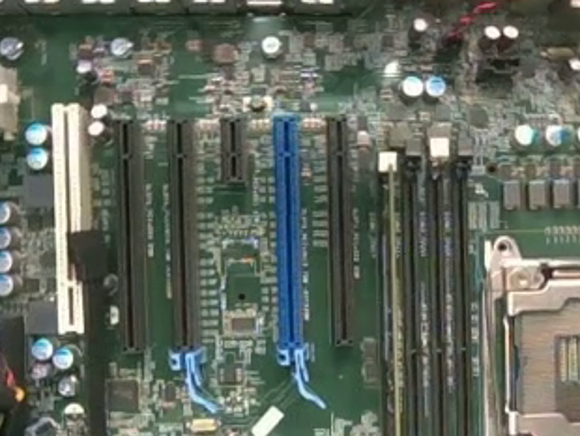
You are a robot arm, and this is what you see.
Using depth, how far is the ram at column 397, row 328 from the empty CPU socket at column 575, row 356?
7.5 centimetres
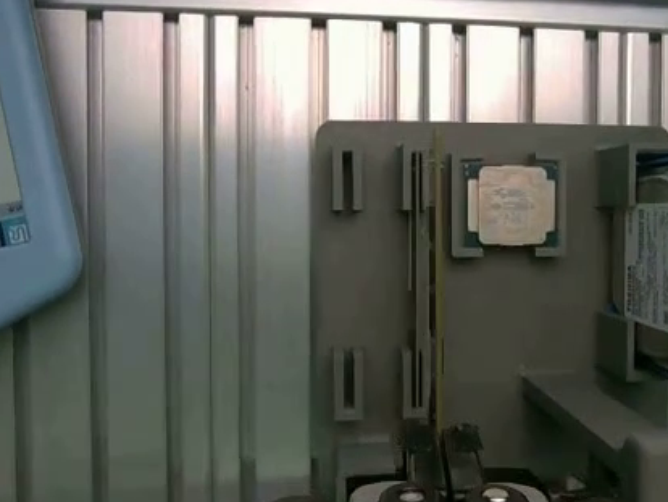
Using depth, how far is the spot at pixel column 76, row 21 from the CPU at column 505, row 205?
25.0 centimetres
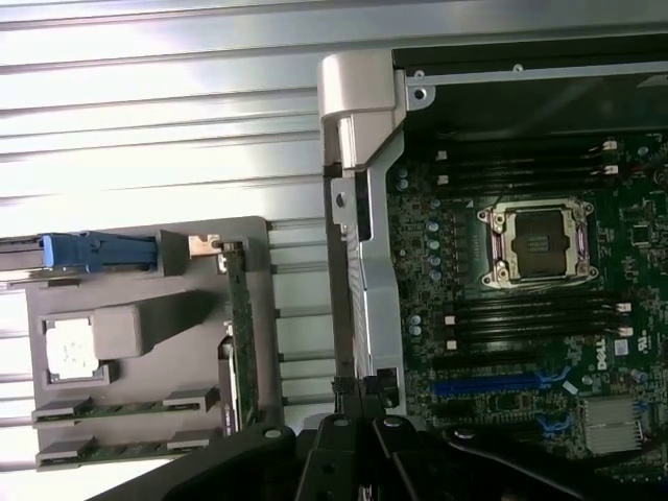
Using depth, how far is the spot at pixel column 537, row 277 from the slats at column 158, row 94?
37.3 centimetres
